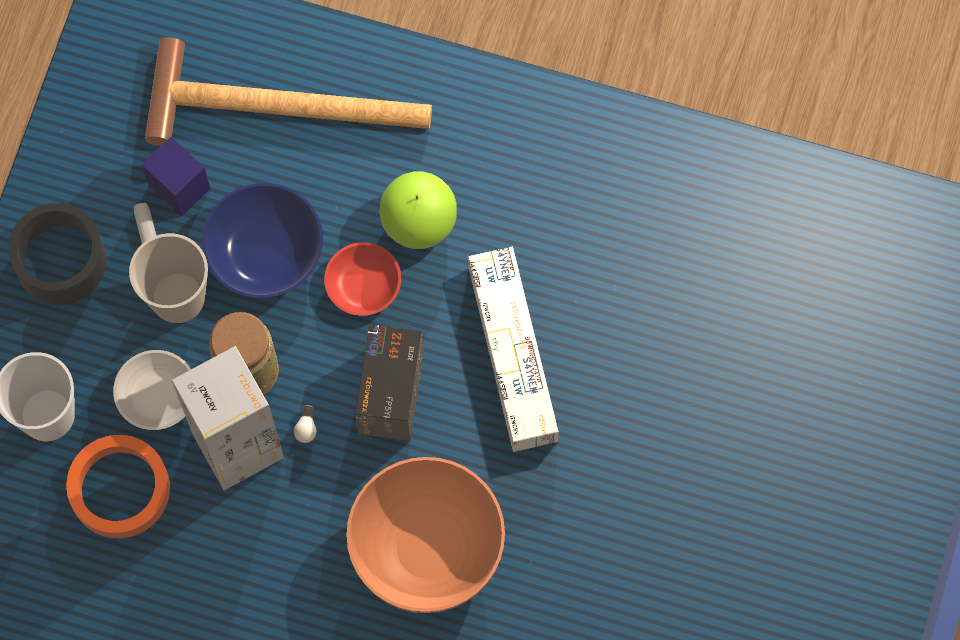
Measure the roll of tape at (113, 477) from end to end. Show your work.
Actual span ~ 10.5 cm
Edges: (95, 440), (141, 532)
Span in pixels = sqrt((141 - 95)**2 + (532 - 440)**2) = 103 px
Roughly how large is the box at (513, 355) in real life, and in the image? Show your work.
Actual span ~ 20.4 cm
Edges: (489, 252), (536, 446)
Span in pixels = sqrt((536 - 489)**2 + (446 - 252)**2) = 200 px
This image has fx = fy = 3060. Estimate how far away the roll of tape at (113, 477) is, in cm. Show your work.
Distance = focal length * actual span / span in pixels = 3060 * 10.5 / 103 = 311.9 cm
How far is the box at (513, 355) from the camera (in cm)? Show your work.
Distance = focal length * actual span / span in pixels = 3060 * 20.4 / 200 = 312.1 cm
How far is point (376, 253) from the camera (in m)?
3.111
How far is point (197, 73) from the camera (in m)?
3.184
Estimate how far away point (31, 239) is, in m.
3.127
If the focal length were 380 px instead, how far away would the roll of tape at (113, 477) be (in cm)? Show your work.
Distance = focal length * actual span / span in pixels = 380 * 10.5 / 103 = 38.7 cm
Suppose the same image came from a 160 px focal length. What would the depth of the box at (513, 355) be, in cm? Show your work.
Distance = focal length * actual span / span in pixels = 160 * 20.4 / 200 = 16.3 cm
